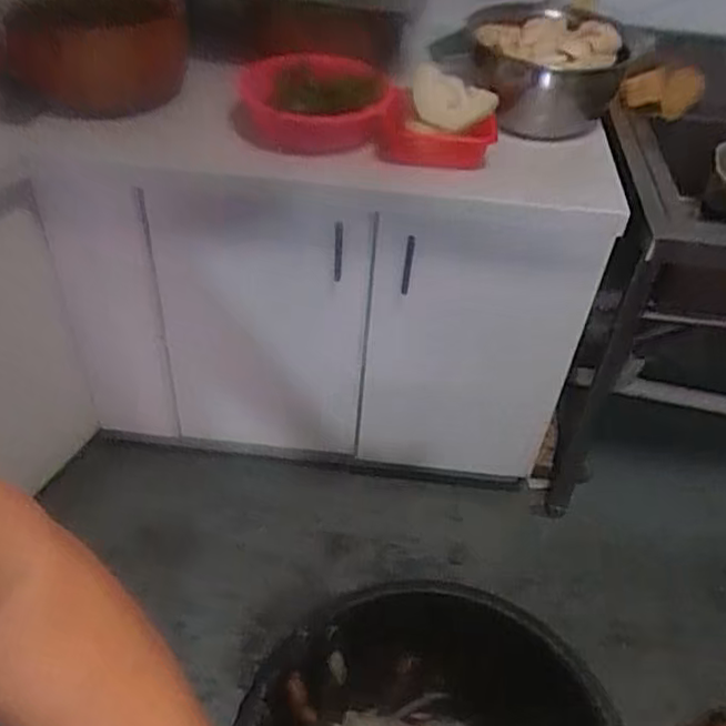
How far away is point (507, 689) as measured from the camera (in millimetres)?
1039

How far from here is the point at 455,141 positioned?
116.8cm

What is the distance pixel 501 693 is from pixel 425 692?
0.391 feet

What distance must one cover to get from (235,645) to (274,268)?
753 millimetres

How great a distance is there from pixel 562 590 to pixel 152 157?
3.924ft

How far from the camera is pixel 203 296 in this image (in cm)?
138.1

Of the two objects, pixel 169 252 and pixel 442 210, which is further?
pixel 169 252

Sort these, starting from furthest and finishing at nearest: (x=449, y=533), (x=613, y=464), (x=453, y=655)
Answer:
1. (x=613, y=464)
2. (x=449, y=533)
3. (x=453, y=655)

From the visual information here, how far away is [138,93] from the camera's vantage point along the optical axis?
1117mm

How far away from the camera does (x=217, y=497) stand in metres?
1.718

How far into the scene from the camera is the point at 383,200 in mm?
1126

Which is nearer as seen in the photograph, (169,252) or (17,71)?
(17,71)

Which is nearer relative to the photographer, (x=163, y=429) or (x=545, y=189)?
(x=545, y=189)

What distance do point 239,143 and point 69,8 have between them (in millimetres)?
297

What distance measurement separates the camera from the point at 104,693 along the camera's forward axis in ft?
1.319

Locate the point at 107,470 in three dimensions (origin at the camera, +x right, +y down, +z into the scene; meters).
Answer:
(-0.595, 0.249, 1.721)

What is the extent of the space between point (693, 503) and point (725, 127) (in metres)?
0.881

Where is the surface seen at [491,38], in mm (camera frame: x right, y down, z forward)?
(216, -548, 1249)

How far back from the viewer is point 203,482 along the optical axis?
1.747 meters

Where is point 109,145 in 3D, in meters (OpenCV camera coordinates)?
(-0.408, -0.349, 1.190)

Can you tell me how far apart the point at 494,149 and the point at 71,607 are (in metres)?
0.960

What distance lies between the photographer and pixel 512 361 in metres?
1.528

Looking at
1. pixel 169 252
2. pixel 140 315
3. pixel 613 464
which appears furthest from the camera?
pixel 613 464
